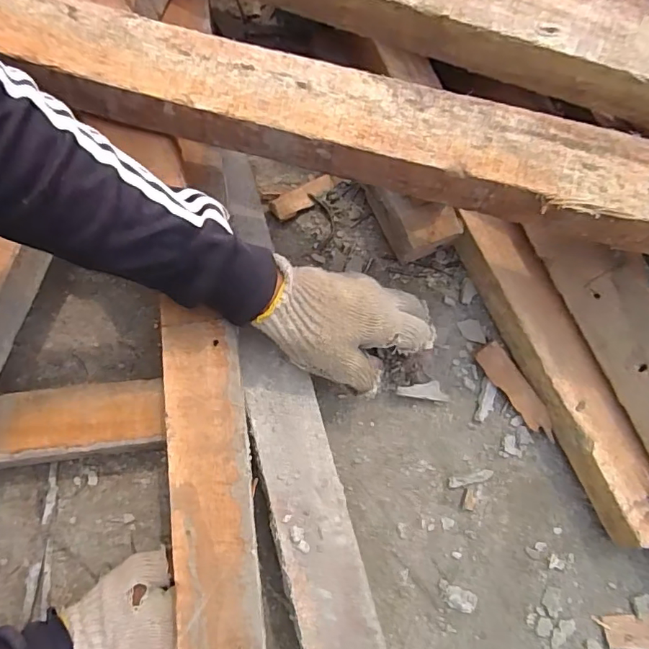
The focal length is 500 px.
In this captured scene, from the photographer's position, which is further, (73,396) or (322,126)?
(73,396)

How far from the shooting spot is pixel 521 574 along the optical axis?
43.2 cm

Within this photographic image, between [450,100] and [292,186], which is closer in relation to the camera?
[450,100]

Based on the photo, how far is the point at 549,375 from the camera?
0.45 m

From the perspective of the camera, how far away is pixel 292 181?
54.6 cm

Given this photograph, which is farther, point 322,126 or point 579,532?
point 579,532

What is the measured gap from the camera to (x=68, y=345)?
0.47 metres

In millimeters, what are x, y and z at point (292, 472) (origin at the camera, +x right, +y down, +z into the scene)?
(-26, 118, 386)

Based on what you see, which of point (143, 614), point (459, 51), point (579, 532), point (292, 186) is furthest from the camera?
point (292, 186)

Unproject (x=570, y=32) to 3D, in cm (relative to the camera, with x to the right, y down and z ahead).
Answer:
(14.8, -17.6, 34.9)

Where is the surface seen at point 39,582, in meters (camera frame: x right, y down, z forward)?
(-0.244, 0.220, 0.388)

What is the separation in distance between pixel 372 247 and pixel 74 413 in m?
0.33

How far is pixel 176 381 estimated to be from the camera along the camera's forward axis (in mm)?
370

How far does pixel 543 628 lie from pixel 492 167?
14.72 inches

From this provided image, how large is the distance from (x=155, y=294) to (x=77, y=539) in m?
0.24

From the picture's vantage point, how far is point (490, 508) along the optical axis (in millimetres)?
448

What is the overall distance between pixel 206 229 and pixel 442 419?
0.925 ft

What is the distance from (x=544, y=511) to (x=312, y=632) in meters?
0.24

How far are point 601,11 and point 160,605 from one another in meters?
0.49

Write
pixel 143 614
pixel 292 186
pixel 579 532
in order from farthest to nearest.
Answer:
1. pixel 292 186
2. pixel 579 532
3. pixel 143 614

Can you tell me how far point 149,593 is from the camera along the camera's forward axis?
347mm

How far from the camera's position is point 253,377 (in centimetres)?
41.3

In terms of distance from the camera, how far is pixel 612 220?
35.3cm
